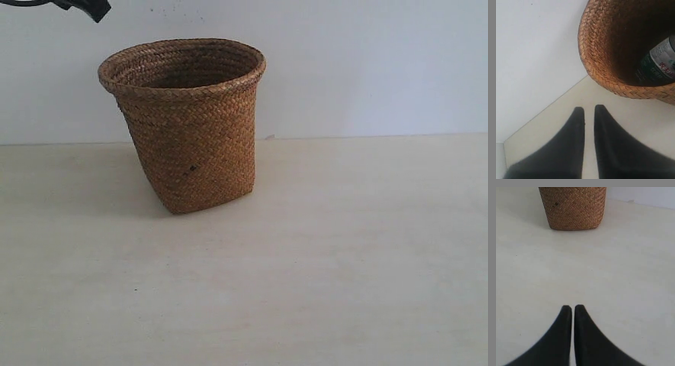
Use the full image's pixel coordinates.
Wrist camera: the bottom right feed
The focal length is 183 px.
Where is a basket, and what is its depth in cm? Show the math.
Position in the image: (571, 206)
Edges: (544, 209), (604, 209)
Size in the image = 604 - 544 = 60 px
True size ≈ 18.5 cm
Distance = focal length * true size / size in the image = 183 * 18.5 / 60 = 56.4 cm
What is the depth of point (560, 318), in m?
0.095
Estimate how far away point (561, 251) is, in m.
0.543
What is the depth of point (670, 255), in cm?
49.2
